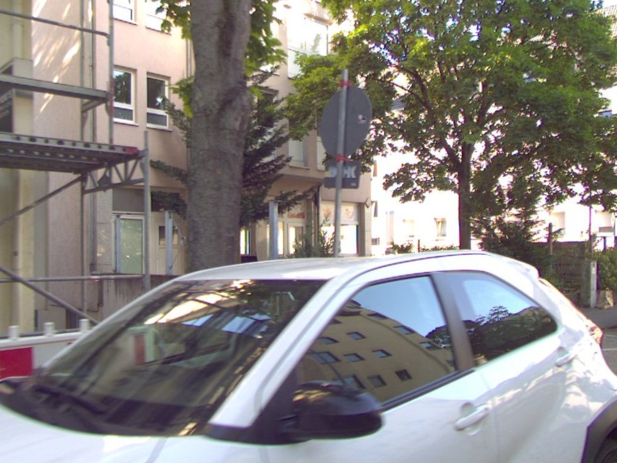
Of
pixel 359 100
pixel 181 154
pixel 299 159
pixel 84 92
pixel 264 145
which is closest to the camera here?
pixel 359 100

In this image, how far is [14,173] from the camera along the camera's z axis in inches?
261

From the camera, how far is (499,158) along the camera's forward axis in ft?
63.9

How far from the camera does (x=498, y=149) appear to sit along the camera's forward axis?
22.0 metres

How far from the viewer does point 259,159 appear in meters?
18.7

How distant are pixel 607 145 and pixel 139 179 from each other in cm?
1422

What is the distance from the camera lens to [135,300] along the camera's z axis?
292 centimetres

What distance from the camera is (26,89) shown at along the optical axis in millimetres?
5977

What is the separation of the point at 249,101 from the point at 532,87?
11.2 meters

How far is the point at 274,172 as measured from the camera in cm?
1647

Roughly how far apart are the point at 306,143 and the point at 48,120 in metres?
8.12

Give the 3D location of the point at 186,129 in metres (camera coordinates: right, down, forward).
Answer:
(-3.53, -2.81, 17.60)

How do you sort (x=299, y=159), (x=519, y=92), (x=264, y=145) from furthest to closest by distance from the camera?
(x=299, y=159) > (x=264, y=145) > (x=519, y=92)

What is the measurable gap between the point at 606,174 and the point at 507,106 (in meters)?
2.97

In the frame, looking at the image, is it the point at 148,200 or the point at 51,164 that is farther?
the point at 51,164

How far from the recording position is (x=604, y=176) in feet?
56.5

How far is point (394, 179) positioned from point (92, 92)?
404 inches

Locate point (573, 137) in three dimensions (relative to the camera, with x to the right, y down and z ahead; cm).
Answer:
(575, -201, 1488)

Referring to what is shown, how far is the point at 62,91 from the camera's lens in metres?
6.15

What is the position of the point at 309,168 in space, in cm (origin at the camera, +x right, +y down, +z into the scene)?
(-4, -195, 2046)

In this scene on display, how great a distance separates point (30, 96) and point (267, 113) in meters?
9.58

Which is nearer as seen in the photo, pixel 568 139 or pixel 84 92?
pixel 84 92
